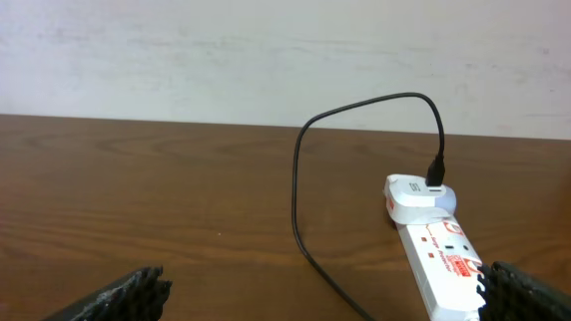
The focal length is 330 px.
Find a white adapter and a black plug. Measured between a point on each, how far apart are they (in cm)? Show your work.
White adapter: at (421, 204), depth ≈ 33.6 cm
Black plug: at (436, 167), depth ≈ 34.9 cm
Difference across the image ≈ 4.4 cm
Depth difference = 34.9 - 33.6 = 1.3 cm
Distance = √(difference across the image² + depth difference²) = √(4.4² + 1.3²) = 4.6 cm
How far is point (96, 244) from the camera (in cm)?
33.4
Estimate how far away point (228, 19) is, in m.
0.525
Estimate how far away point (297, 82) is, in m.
0.579
